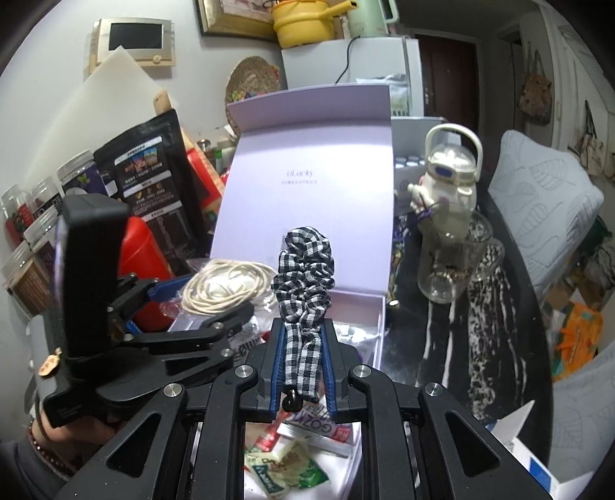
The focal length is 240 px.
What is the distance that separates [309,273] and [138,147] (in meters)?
0.319

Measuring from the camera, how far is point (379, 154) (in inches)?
9.89

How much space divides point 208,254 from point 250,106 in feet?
0.799

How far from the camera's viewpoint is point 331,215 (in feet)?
0.843

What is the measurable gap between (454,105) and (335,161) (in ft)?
11.806

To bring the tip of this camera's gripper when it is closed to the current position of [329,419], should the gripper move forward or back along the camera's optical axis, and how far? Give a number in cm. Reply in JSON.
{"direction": "forward", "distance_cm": 3.2}

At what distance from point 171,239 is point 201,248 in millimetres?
56

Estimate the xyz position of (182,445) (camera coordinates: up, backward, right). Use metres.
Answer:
(-0.057, -0.049, -0.037)

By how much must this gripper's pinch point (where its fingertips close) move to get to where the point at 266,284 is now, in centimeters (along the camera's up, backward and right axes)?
(1.7, -7.1, -3.2)

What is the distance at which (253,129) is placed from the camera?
0.316m

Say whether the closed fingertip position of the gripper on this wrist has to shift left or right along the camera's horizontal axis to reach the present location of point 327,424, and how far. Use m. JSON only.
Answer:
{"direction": "right", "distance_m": 0.019}

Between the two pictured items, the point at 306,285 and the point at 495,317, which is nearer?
the point at 306,285

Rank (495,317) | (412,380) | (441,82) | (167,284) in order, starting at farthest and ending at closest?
(441,82) > (495,317) > (412,380) > (167,284)

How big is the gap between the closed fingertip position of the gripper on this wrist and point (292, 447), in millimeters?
124

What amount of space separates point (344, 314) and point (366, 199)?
0.131 m

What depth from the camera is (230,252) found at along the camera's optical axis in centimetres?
29.0

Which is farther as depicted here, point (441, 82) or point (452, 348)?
point (441, 82)

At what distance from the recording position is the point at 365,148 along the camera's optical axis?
25.8cm

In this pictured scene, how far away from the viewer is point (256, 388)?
0.073 metres

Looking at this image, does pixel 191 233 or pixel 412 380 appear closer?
pixel 412 380

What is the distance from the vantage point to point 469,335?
229 millimetres

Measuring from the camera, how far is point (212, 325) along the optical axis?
149 mm

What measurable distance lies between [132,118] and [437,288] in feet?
2.051

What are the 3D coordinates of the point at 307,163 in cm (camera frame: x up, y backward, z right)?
(12.3, -27.8, 0.6)

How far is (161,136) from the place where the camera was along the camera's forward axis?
0.256 metres

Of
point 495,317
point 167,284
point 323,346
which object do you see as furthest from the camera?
point 495,317

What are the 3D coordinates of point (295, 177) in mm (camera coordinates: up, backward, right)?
(104, -279, -9)
